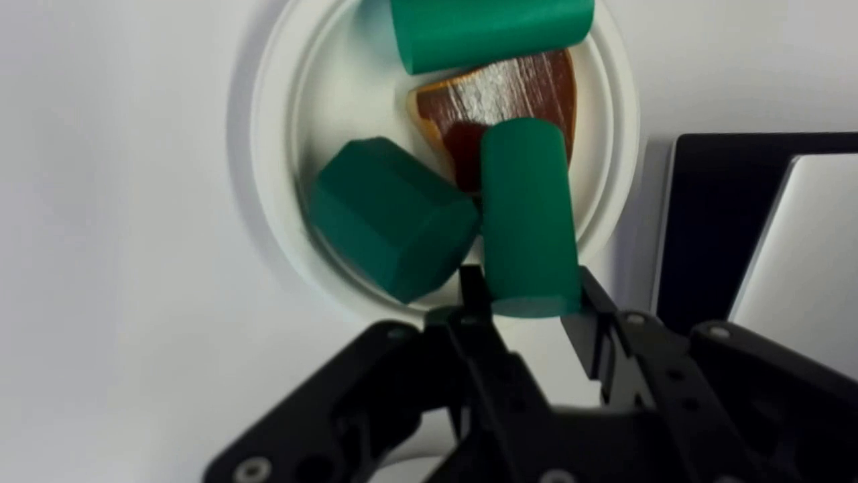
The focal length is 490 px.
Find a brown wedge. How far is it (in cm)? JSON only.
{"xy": [497, 94], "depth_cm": 17.3}
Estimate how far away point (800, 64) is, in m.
0.25
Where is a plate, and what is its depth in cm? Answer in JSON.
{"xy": [274, 135], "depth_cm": 16.2}
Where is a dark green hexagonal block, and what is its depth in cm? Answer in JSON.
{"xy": [395, 222], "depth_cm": 14.4}
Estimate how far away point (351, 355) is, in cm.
11.1
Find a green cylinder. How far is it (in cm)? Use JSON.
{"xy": [529, 202], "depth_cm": 15.1}
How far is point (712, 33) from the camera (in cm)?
22.3
